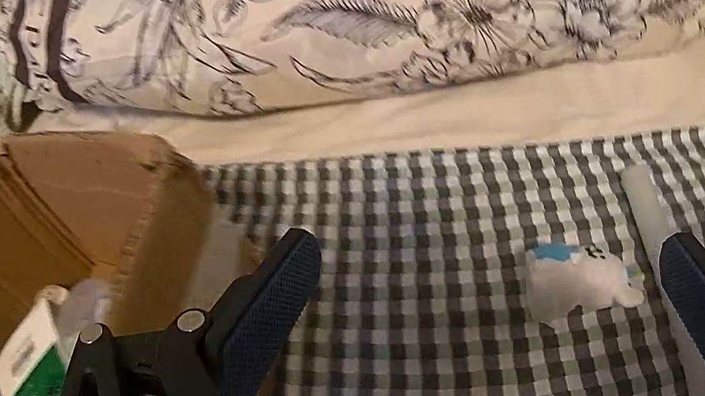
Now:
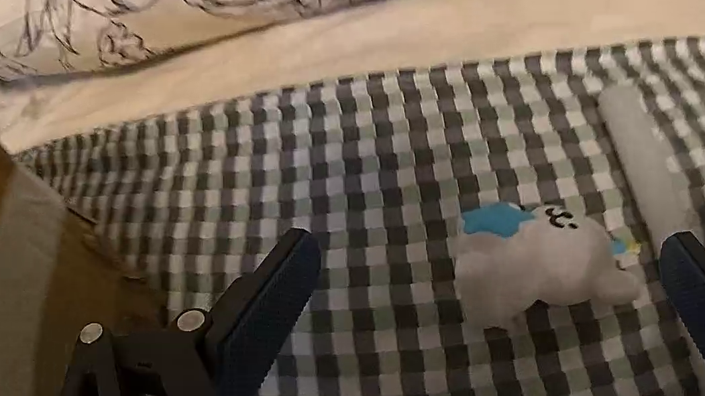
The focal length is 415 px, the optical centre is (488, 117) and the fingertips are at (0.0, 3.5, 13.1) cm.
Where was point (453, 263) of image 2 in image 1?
[520, 283]
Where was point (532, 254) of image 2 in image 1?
[579, 274]
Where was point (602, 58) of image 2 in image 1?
[625, 144]
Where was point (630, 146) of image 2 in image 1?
[642, 208]
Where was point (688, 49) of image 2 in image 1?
[690, 137]
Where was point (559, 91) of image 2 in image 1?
[594, 168]
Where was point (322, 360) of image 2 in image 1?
[425, 347]
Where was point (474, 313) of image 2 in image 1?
[538, 312]
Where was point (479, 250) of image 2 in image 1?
[546, 270]
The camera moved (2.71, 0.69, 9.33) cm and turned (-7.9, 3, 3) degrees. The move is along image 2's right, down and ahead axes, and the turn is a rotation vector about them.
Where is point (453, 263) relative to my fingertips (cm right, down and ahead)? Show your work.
Same point in image 1: (520, 283)
Lens distortion: too large to triangulate
Depth ≈ 17.8 cm
Right of the camera ≈ -1.6 cm
Down from the camera ≈ 6.6 cm
From the fingertips = (right, down, depth) - fingertips = (-1.6, 6.6, 17.8) - (0.0, 3.5, 13.1) = (-1.6, 3.1, 4.7) cm
Between the fingers? no
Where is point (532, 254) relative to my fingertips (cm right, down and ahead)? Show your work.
Same point in image 1: (579, 274)
Lens distortion: too large to triangulate
Depth ≈ 13.8 cm
Right of the camera ≈ 1.5 cm
Down from the camera ≈ 4.8 cm
From the fingertips = (right, down, depth) - fingertips = (1.5, 4.8, 13.8) - (0.0, 3.5, 13.1) = (1.5, 1.3, 0.7) cm
Between the fingers? maybe
